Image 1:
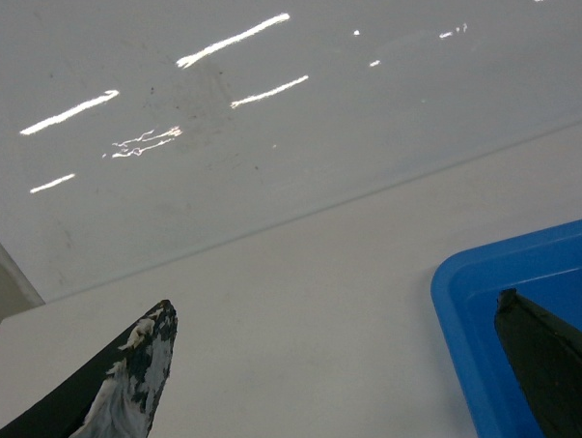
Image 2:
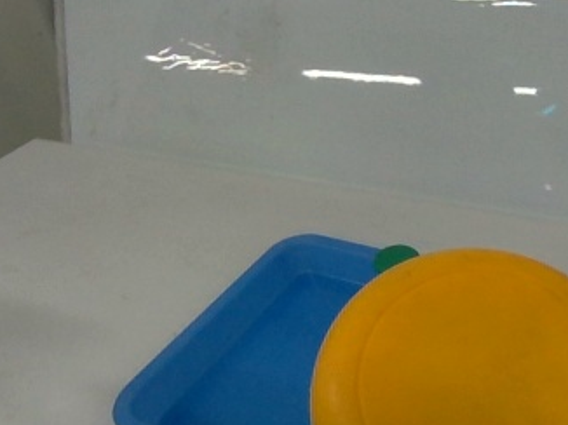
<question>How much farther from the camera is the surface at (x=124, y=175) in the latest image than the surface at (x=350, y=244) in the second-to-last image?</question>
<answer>0.57 m</answer>
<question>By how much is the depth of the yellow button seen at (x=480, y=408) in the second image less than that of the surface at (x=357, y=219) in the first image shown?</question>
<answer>0.34 m</answer>
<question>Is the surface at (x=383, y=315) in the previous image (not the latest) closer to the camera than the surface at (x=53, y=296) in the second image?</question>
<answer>Yes</answer>
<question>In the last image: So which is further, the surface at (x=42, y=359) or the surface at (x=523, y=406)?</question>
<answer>The surface at (x=42, y=359)</answer>
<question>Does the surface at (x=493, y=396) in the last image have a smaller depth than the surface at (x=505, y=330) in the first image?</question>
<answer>Yes</answer>
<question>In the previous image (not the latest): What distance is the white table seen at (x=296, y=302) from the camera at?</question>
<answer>0.37 m</answer>
